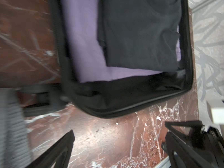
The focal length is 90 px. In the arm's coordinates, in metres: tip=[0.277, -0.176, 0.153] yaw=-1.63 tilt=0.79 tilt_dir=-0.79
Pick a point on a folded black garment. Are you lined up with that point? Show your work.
Folded black garment: pixel (139, 37)
Where the gripper would land if it went straight down: (83, 113)
Offset right in the image: about 0.097 m
Offset up in the image: about 0.155 m
Image right, in the arm's axes = (cos(yaw), sin(yaw)) = (cos(-1.63), sin(-1.63)) = (-0.059, -0.998)
Image up, in the arm's axes = (-sin(yaw), cos(yaw)) = (0.998, -0.059)
Move = offset right * image right + offset up * image up = 0.097 * (-0.059, -0.998) + 0.155 * (0.998, -0.059) = (0.149, -0.106) m
Target = tip + move = (0.277, -0.176) + (0.149, -0.106) = (0.426, -0.282) m
Distance to move = sqrt(0.149^2 + (-0.106)^2) = 0.183 m
Lined up (within 0.02 m)? 0.183 >= 0.02, so no
